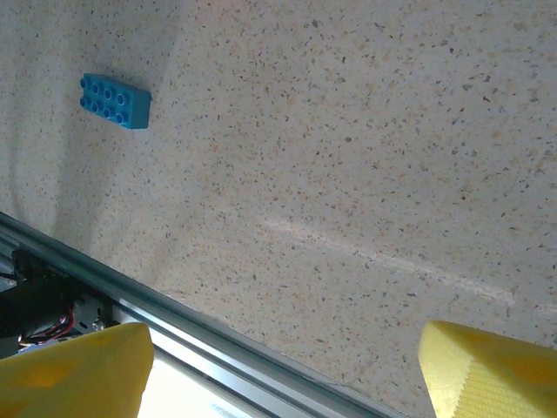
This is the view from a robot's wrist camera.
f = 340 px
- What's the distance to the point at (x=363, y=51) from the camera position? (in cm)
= 20.2
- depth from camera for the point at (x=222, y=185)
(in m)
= 0.278
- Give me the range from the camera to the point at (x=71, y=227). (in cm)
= 40.3
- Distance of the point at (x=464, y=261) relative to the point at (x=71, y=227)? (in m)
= 0.411
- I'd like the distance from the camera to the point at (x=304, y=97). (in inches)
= 8.9
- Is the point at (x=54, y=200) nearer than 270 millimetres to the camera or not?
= Nope.
